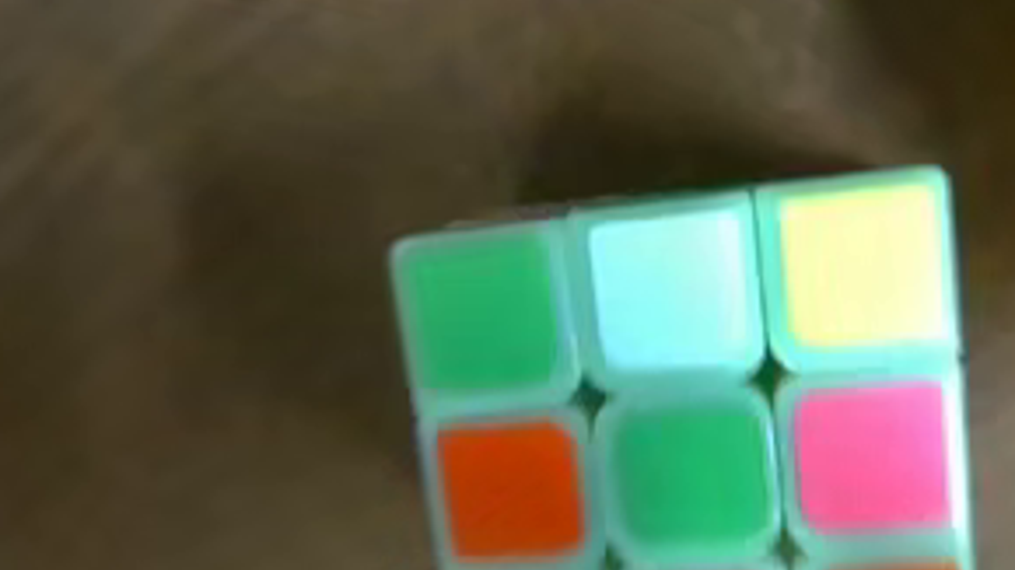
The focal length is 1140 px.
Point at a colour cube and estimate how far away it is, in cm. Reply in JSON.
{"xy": [687, 351], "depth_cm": 11.7}
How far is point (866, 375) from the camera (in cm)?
11.5
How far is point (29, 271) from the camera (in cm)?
18.7
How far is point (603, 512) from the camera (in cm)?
12.2
